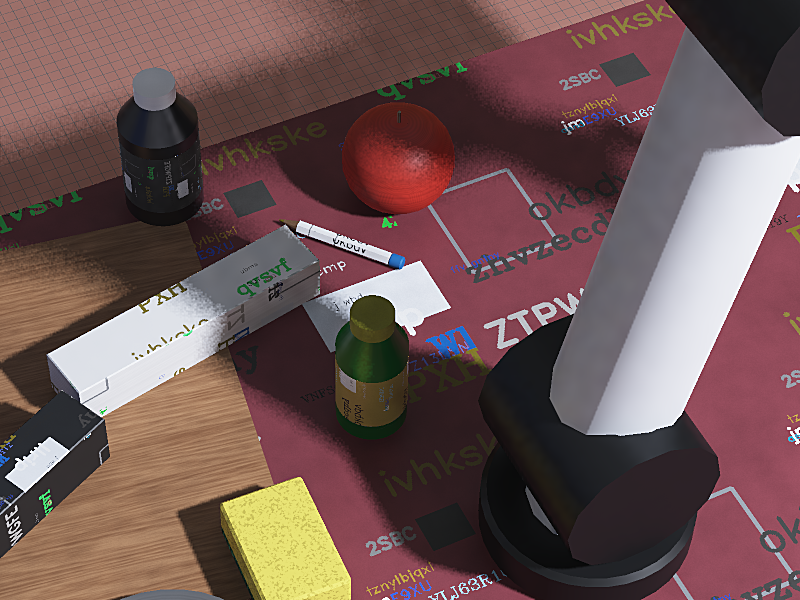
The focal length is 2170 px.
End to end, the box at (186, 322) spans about 0.7 ft.
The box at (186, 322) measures 0.2 ft across.
